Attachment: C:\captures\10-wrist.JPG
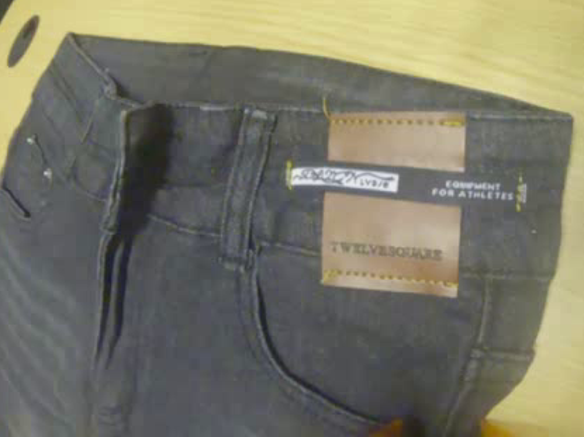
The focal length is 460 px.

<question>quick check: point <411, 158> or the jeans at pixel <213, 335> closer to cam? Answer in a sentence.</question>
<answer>It looks like point <411, 158> is nearer.</answer>
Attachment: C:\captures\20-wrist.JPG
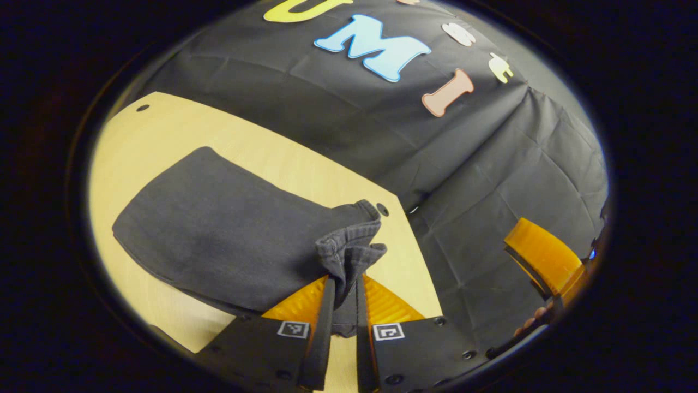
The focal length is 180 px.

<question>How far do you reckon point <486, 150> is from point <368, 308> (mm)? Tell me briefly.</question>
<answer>About 1033 mm apart.</answer>
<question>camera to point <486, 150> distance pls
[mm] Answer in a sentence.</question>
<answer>The camera is 696 mm from point <486, 150>.</answer>
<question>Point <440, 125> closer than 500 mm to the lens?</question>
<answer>No</answer>
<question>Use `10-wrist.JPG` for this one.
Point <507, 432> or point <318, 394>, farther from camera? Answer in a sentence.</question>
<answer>My answer is point <318, 394>.</answer>
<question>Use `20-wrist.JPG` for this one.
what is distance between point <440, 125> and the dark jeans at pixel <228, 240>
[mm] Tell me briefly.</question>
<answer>Just about 871 mm.</answer>
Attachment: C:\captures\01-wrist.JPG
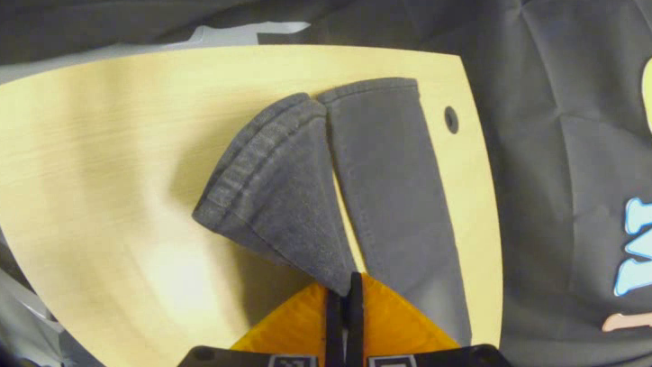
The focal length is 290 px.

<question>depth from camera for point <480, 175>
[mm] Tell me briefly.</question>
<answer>Roughly 628 mm.</answer>
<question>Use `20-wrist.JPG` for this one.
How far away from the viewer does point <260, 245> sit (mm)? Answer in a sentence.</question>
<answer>Its depth is about 176 mm.</answer>
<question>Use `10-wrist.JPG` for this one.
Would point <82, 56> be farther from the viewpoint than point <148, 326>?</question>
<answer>Yes</answer>
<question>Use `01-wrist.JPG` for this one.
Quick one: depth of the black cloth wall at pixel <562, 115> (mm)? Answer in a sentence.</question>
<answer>It's roughly 607 mm from the lens.</answer>
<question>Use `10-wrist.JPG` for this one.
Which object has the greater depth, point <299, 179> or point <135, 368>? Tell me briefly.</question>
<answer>Farther: point <135, 368></answer>
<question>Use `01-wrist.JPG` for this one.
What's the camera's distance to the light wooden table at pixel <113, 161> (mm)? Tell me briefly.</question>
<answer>Roughly 205 mm from the viewpoint.</answer>
